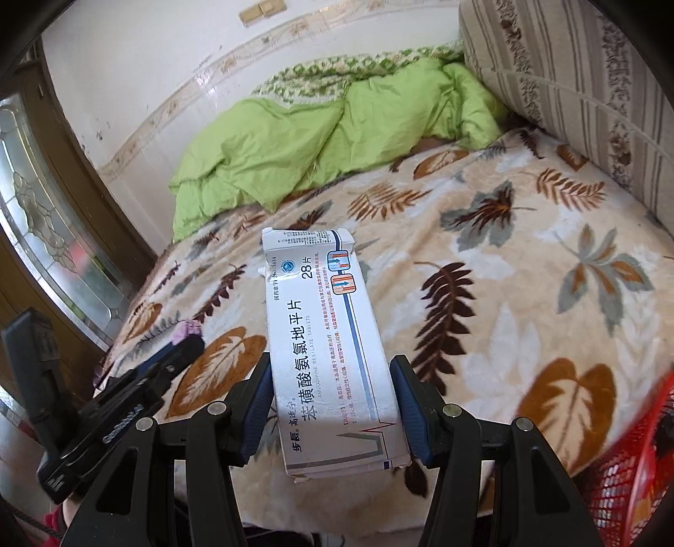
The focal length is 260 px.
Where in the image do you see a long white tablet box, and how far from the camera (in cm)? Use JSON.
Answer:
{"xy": [320, 295], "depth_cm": 12.8}

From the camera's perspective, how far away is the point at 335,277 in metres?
0.13

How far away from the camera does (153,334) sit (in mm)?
435

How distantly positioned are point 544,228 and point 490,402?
240 mm

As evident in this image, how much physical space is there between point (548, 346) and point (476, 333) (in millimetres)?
70

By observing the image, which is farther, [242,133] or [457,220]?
[242,133]

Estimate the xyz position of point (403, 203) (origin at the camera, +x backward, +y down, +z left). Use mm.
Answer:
(-407, -147, -120)

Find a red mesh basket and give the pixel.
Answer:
[632,463]

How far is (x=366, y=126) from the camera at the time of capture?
1.845 feet

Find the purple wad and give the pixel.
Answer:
(188, 328)

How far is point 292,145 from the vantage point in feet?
1.89

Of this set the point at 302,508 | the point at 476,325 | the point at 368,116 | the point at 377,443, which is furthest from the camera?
the point at 368,116

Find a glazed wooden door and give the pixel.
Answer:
(51,219)

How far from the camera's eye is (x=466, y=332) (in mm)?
203

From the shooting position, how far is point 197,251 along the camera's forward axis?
2.192ft

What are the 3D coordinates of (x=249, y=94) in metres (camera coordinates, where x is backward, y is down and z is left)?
(-0.669, -0.678, 0.287)

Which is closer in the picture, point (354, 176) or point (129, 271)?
point (354, 176)

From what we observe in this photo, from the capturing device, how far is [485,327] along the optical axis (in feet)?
0.65

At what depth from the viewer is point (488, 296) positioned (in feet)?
0.71

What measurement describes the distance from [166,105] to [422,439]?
127.7cm

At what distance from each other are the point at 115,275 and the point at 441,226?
1260 millimetres
